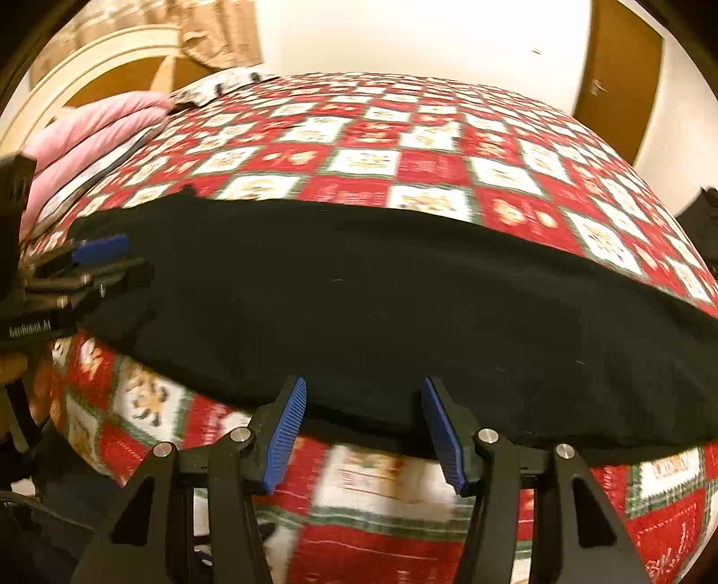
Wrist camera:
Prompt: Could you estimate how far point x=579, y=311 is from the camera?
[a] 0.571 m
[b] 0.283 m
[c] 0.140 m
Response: c

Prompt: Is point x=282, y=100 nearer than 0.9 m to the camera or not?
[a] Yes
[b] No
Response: a

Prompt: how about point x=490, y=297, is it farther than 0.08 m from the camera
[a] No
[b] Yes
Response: b

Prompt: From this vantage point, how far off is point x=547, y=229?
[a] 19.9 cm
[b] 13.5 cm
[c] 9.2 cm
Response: a

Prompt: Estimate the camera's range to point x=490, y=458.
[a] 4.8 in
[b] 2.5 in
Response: b

